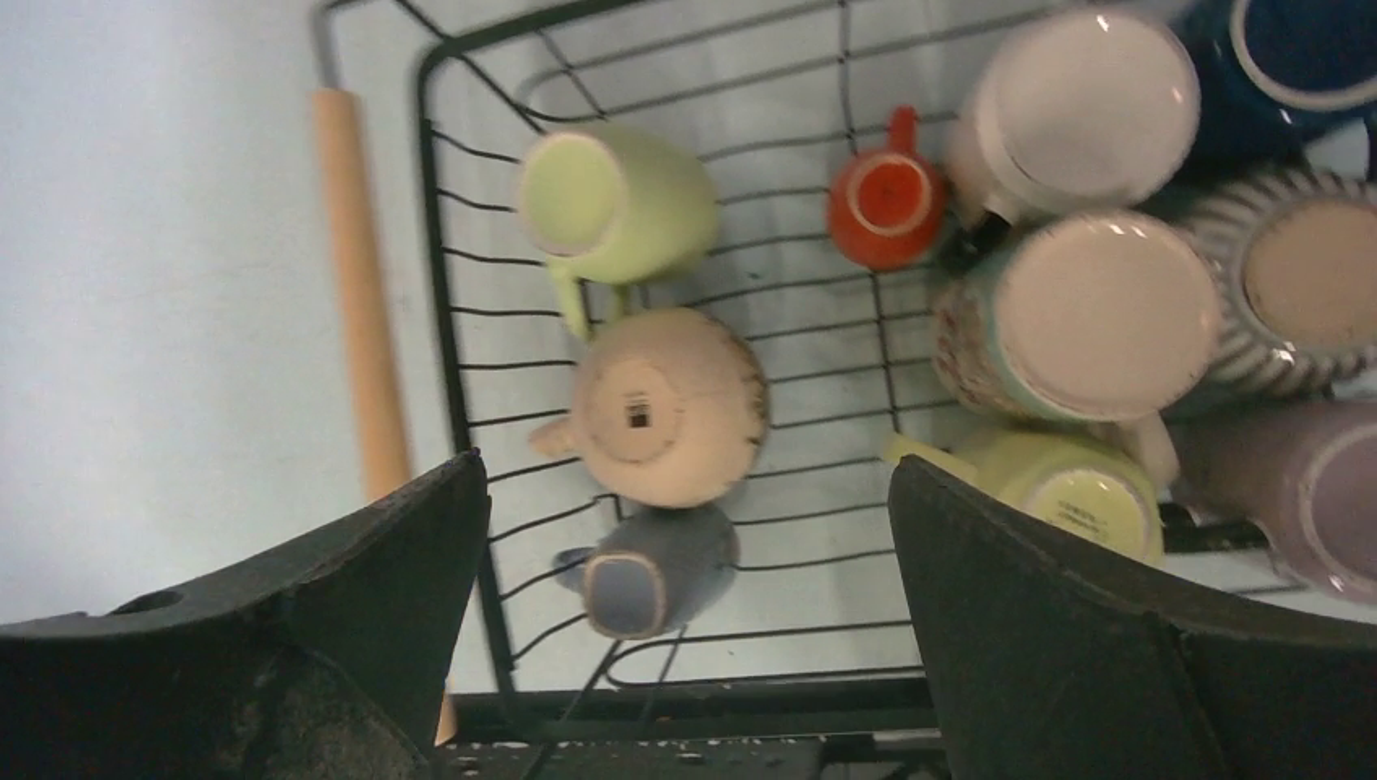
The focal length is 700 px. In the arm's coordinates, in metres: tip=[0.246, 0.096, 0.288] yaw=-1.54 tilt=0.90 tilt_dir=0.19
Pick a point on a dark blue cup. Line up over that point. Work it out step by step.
Dark blue cup: at (1283, 52)
Where the gripper would land: (770, 422)
Gap right in the image: about 0.209 m
Gap up in the image: about 0.153 m
Image right, in the arm's axes = (cos(yaw), sin(yaw)) = (cos(-1.54), sin(-1.54)) = (0.031, -1.000)
Image up, in the arm's axes = (-sin(yaw), cos(yaw)) = (1.000, 0.031)
Move = gap right * image right + gap up * image up = 0.209 * (0.031, -1.000) + 0.153 * (1.000, 0.031) = (0.159, -0.204) m
Target = tip + move = (0.246, 0.096) + (0.159, -0.204) = (0.405, -0.108) m
Distance to move = sqrt(0.159^2 + (-0.204)^2) = 0.259 m
Lined up to begin with (within 0.02 m)? 0.259 >= 0.02, so no
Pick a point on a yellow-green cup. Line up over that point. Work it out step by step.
Yellow-green cup: at (614, 187)
Where the gripper would land: (770, 422)
Gap right in the image: about -0.063 m
Gap up in the image: about 0.104 m
Image right, in the arm's axes = (cos(yaw), sin(yaw)) = (cos(-1.54), sin(-1.54)) = (0.031, -1.000)
Image up, in the arm's axes = (-sin(yaw), cos(yaw)) = (1.000, 0.031)
Move = gap right * image right + gap up * image up = -0.063 * (0.031, -1.000) + 0.104 * (1.000, 0.031) = (0.102, 0.066) m
Target = tip + move = (0.246, 0.096) + (0.102, 0.066) = (0.348, 0.162) m
Distance to move = sqrt(0.102^2 + 0.066^2) = 0.121 m
Lined up to begin with (within 0.02 m)? 0.121 >= 0.02, so no
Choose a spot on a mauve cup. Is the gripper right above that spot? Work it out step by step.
Mauve cup: at (1278, 463)
Where the gripper would land: (770, 422)
Gap right in the image: about 0.211 m
Gap up in the image: about -0.013 m
Image right, in the arm's axes = (cos(yaw), sin(yaw)) = (cos(-1.54), sin(-1.54)) = (0.031, -1.000)
Image up, in the arm's axes = (-sin(yaw), cos(yaw)) = (1.000, 0.031)
Move = gap right * image right + gap up * image up = 0.211 * (0.031, -1.000) + (-0.013) * (1.000, 0.031) = (-0.006, -0.211) m
Target = tip + move = (0.246, 0.096) + (-0.006, -0.211) = (0.240, -0.115) m
Distance to move = sqrt((-0.006)^2 + (-0.211)^2) = 0.211 m
Lined up (within 0.02 m)? 0.211 >= 0.02, so no
